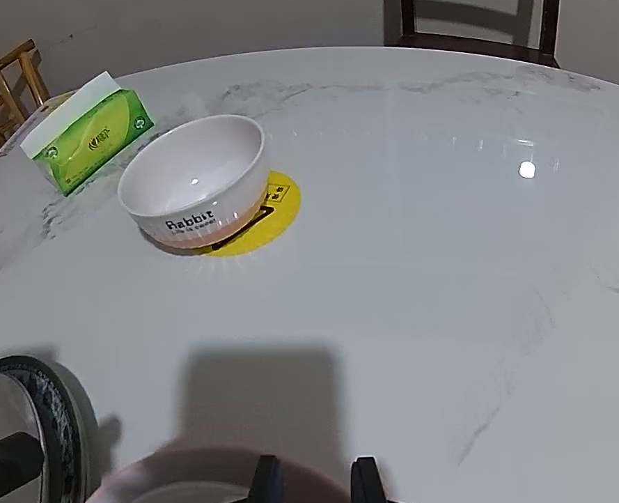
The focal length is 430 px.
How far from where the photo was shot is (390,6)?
0.95 meters

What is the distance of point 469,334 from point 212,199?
17.7cm

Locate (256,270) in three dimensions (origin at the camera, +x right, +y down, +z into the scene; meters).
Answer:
(-0.037, 0.013, 0.299)

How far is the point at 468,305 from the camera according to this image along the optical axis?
25.1 cm

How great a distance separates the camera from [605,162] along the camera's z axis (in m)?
0.32

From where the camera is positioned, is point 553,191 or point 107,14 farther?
point 107,14

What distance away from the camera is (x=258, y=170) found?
284 millimetres

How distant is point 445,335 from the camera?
0.24 meters

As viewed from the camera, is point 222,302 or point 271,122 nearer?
point 222,302

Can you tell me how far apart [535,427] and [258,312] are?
18.3cm

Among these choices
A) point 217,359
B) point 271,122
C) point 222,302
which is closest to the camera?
point 217,359

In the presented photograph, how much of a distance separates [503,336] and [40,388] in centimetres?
30.7

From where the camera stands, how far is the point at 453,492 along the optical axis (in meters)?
0.18

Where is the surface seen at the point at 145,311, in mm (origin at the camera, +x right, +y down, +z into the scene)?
(-120, 40, 296)

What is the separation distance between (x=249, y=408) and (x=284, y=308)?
6.9cm

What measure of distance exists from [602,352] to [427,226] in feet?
0.48

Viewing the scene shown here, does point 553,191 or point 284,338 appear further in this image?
point 553,191

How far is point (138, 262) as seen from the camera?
0.33 m

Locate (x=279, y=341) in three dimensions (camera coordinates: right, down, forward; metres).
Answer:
(-0.018, 0.055, 0.258)

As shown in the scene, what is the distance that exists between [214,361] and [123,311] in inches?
3.78

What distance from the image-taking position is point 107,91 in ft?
1.43

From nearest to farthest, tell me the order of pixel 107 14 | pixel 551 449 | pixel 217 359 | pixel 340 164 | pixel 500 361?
pixel 551 449
pixel 500 361
pixel 217 359
pixel 340 164
pixel 107 14

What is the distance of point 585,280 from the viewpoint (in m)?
0.25
